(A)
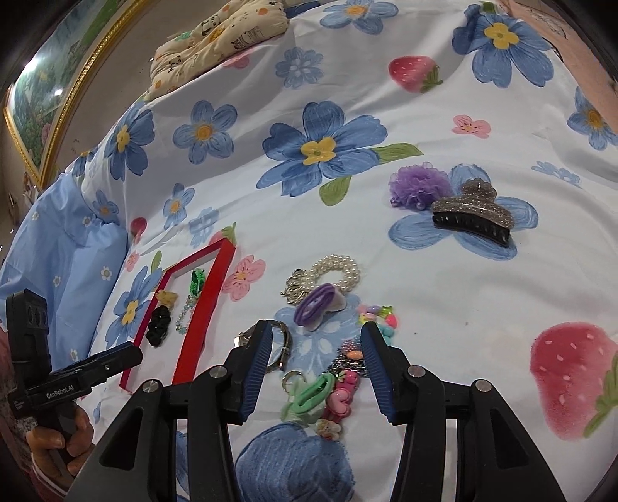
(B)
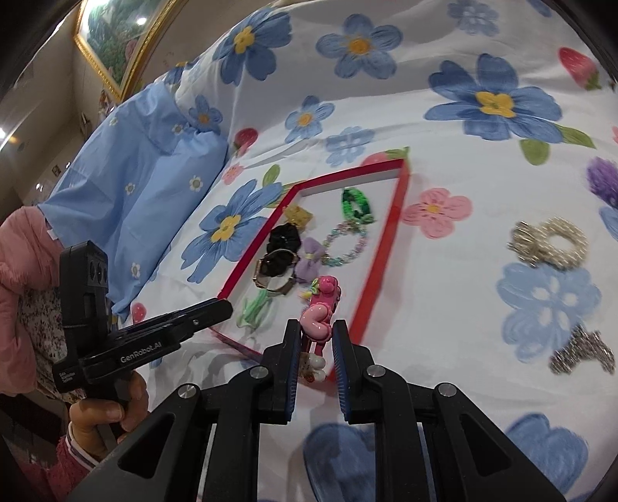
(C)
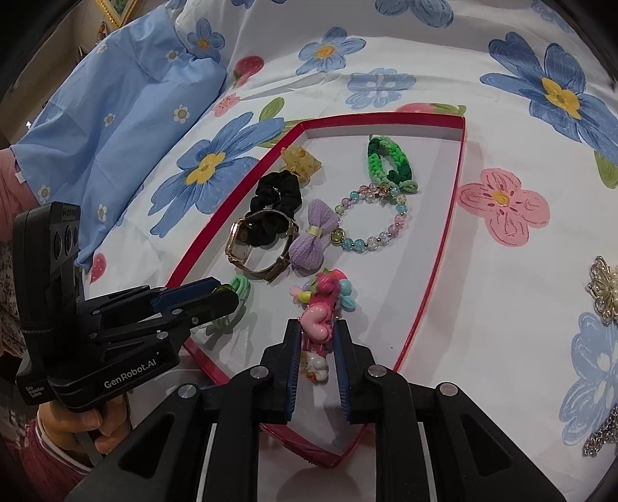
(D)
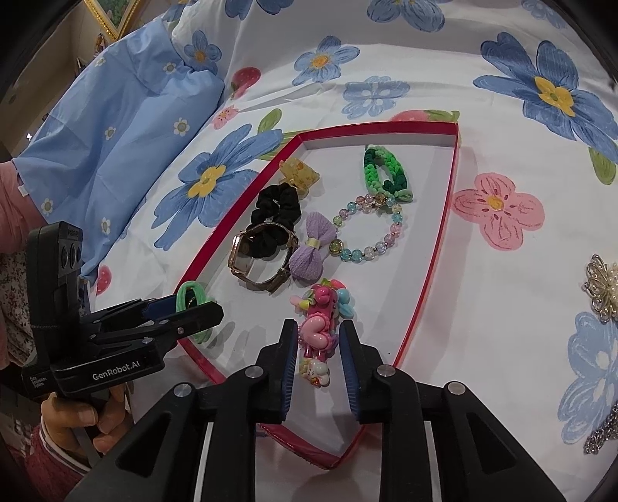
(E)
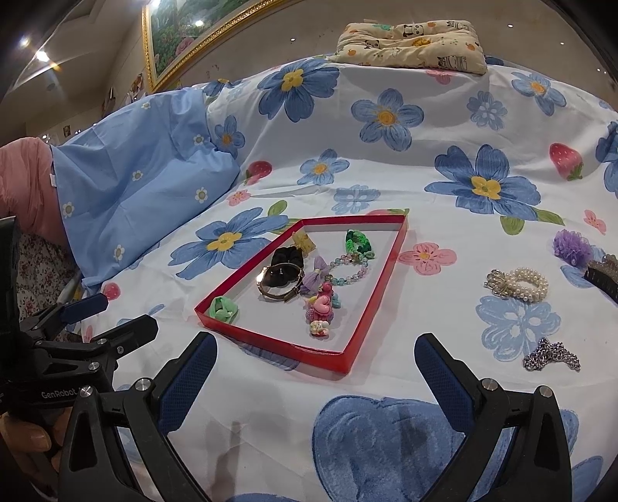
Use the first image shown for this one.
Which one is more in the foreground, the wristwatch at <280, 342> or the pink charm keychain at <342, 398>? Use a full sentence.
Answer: Between the wristwatch at <280, 342> and the pink charm keychain at <342, 398>, the one more in the foreground is the pink charm keychain.
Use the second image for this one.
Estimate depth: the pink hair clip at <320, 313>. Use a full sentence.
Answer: Seen from the camera, the pink hair clip at <320, 313> lies at a depth of 128 mm.
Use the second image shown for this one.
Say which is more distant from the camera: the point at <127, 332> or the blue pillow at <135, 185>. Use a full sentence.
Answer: Between the point at <127, 332> and the blue pillow at <135, 185>, the object deeper in the scene is the blue pillow at <135, 185>.
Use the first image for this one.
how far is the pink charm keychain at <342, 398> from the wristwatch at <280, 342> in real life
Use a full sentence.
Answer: The distance separating the wristwatch at <280, 342> and the pink charm keychain at <342, 398> is roughly 97 mm.
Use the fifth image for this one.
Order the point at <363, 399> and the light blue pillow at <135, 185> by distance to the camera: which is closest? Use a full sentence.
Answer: Of the point at <363, 399> and the light blue pillow at <135, 185>, the one in front from the camera's view is the point at <363, 399>.
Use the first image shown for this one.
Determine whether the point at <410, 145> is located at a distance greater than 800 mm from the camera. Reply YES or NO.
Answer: NO
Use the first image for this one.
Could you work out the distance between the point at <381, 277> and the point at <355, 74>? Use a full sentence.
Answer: The segment joining the point at <381, 277> and the point at <355, 74> has a length of 456 mm.
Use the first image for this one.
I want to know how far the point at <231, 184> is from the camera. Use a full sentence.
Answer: As far as I can tell, the point at <231, 184> is 531 mm from the camera.
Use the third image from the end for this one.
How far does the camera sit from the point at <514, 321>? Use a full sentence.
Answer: As far as I can tell, the point at <514, 321> is 101 mm from the camera.
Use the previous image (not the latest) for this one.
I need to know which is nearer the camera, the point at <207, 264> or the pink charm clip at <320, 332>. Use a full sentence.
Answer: Of the point at <207, 264> and the pink charm clip at <320, 332>, the shallower in depth is the pink charm clip at <320, 332>.
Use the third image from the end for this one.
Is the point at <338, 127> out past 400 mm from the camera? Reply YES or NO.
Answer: NO
